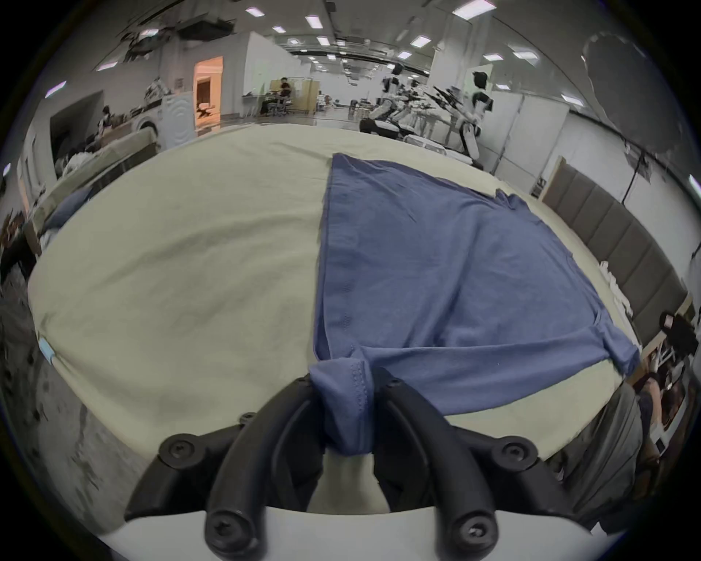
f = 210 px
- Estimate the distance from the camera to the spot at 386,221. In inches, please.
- It's 9.1 inches away.
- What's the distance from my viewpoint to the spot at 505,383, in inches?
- 4.1 inches from the camera.
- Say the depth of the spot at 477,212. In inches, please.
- Roughly 12.9 inches from the viewpoint.
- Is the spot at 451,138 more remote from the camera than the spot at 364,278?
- yes
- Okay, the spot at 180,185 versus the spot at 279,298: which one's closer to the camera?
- That would be the spot at 279,298.
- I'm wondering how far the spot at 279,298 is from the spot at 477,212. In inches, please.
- I'd say 14.5 inches.
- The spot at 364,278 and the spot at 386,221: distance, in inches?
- Looks like 3.8 inches.
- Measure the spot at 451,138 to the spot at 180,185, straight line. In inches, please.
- ~203.9 inches
